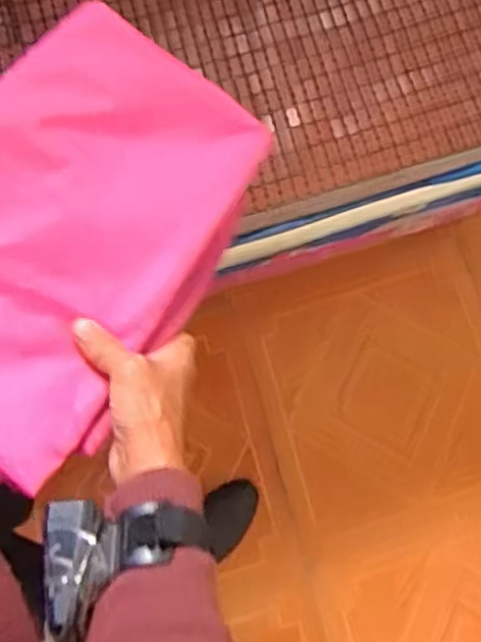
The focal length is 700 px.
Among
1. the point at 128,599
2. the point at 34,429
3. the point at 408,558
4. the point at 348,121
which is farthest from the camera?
the point at 408,558

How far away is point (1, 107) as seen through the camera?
0.554m

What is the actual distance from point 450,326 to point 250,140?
971 millimetres

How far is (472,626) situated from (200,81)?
48.21 inches

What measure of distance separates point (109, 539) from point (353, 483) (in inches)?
39.80

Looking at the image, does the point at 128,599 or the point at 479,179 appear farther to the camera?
the point at 479,179

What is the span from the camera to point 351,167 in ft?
2.709

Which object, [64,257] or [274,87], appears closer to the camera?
[64,257]

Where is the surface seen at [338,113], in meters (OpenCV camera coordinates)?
(0.122, -0.256, 0.830)

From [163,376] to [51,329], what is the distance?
0.300ft

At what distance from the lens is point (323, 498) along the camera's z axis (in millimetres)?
1443

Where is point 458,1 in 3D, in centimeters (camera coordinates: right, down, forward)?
(28.3, -41.1, 82.8)

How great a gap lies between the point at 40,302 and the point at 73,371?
0.058 m

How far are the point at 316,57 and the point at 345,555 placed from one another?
37.76 inches

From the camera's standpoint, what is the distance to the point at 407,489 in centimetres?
144.8

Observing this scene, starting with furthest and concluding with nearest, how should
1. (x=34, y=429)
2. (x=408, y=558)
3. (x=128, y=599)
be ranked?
(x=408, y=558) > (x=34, y=429) > (x=128, y=599)

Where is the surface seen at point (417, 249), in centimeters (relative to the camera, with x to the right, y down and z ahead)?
(36.3, -15.2, 143.0)

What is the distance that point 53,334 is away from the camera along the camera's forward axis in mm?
551

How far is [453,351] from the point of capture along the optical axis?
1.477 metres

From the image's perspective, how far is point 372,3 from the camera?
837mm

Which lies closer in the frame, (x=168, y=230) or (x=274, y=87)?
(x=168, y=230)

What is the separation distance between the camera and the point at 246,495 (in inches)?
57.23

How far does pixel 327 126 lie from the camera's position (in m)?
0.829
